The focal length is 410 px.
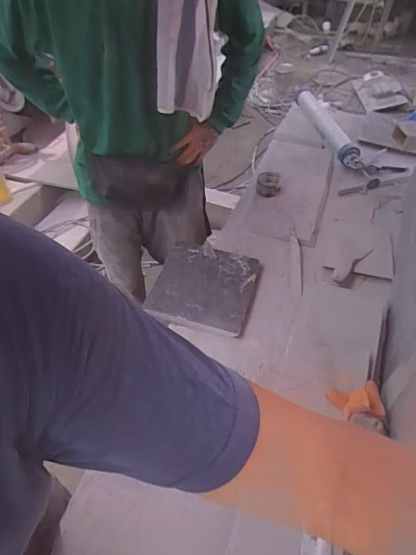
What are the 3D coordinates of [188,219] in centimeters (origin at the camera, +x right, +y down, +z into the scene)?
(-5.8, -17.4, 124.7)

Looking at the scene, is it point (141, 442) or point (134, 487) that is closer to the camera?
point (141, 442)

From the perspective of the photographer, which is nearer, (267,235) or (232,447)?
(232,447)

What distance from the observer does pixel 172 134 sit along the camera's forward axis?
102.8cm

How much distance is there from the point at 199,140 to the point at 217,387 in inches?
37.28

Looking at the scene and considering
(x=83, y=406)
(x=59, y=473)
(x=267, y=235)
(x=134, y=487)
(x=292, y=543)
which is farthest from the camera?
(x=267, y=235)

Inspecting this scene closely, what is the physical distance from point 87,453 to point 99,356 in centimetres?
6.4

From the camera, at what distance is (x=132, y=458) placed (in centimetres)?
21.4

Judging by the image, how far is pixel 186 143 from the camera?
1.067 metres

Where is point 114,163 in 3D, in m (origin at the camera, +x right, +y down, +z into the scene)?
(-0.229, -0.278, 1.020)

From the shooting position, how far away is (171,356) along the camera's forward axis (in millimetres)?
223

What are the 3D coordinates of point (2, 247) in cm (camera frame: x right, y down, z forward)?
(-8.9, -1.3, 17.8)

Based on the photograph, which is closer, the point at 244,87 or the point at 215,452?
the point at 215,452

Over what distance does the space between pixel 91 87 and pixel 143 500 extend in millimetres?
833

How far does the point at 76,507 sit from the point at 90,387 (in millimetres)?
585

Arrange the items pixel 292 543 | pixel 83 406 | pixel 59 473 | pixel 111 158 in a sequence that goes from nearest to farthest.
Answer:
pixel 83 406, pixel 292 543, pixel 59 473, pixel 111 158

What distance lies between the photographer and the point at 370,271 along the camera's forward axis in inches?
40.34

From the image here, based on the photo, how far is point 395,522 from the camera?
25.1 cm

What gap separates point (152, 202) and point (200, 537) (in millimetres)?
773

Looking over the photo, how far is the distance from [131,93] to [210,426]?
2.822 ft

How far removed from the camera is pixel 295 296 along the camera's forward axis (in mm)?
969

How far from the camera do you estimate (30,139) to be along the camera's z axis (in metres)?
2.628

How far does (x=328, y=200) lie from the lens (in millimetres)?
1219
